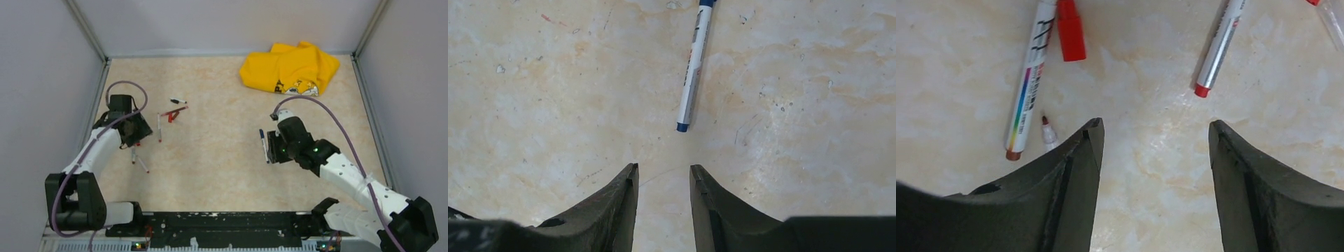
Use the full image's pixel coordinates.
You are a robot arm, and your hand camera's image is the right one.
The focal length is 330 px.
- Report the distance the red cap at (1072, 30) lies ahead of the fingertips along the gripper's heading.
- ~5.7 cm
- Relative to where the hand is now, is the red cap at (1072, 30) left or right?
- left
